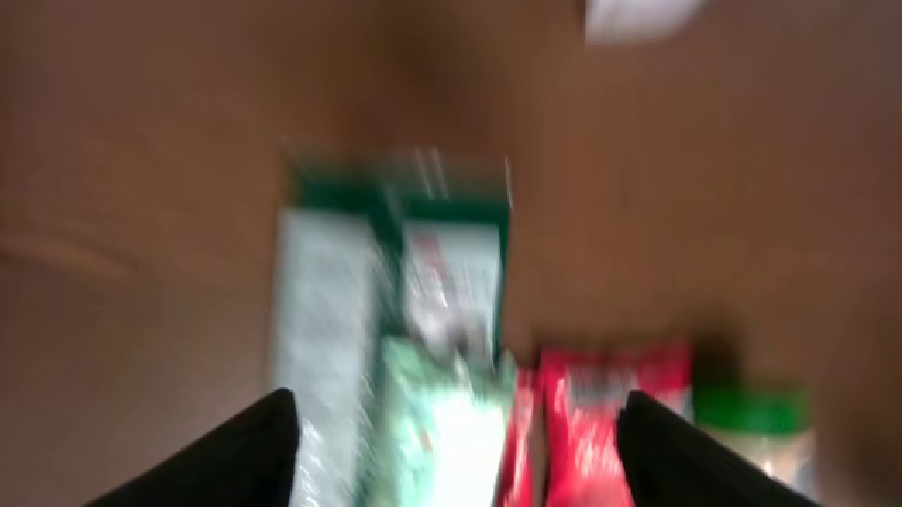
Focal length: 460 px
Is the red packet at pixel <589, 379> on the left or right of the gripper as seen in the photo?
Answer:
right
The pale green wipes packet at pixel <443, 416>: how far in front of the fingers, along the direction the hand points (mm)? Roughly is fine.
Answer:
113 millimetres
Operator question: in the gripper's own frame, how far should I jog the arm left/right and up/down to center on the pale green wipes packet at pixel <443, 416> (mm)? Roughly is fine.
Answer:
6 millimetres left; 116 millimetres down
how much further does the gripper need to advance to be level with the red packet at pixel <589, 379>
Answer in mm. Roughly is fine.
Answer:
142 millimetres
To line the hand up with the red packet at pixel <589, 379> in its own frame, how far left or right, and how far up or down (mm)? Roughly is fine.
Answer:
81 millimetres right; 116 millimetres down
